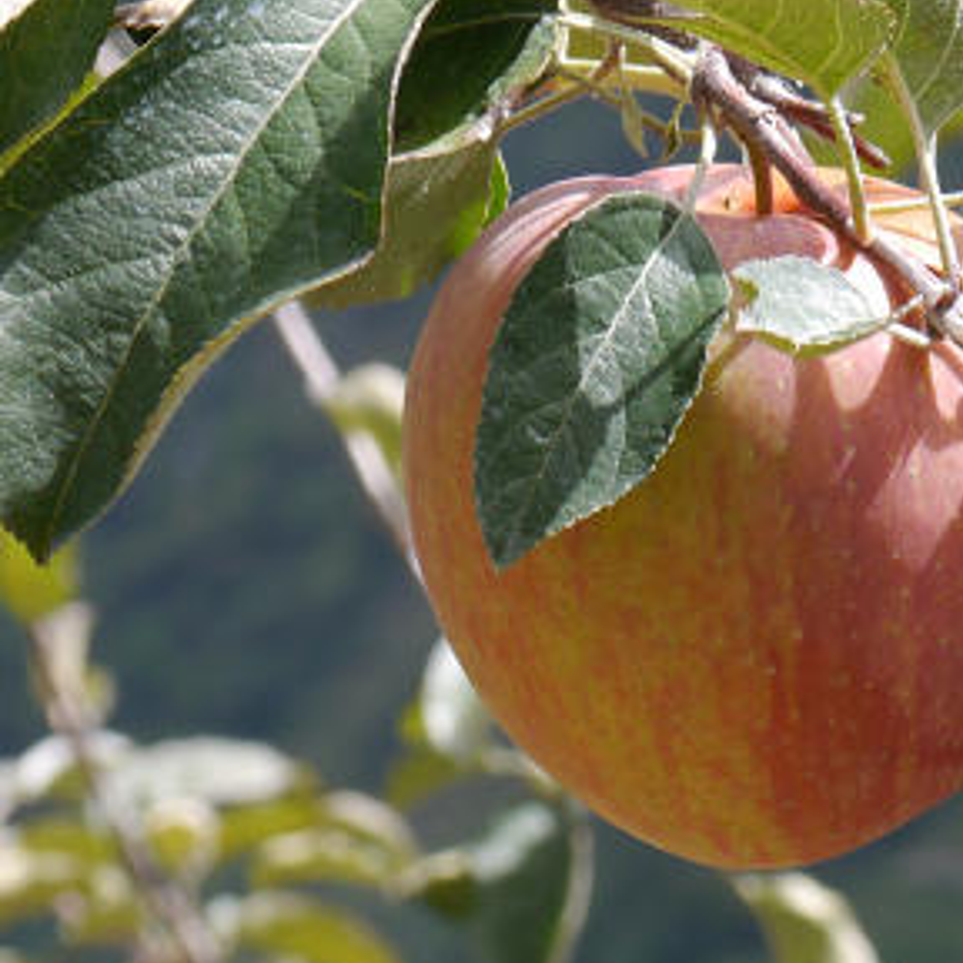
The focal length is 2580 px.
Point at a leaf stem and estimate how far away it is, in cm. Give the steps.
Location: (927, 172)
Edge pixels: (891, 55), (957, 285)
Span in the image = sqrt((957 - 891)**2 + (285 - 55)**2) = 239 px
True span ~ 2.8 cm
Depth = focal length * true span / span in the image = 2580 * 2.8 / 239 = 30.2 cm
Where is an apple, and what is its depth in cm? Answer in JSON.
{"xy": [764, 556], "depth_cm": 29.9}
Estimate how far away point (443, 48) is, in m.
0.282
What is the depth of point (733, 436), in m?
0.298
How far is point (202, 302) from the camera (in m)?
0.257
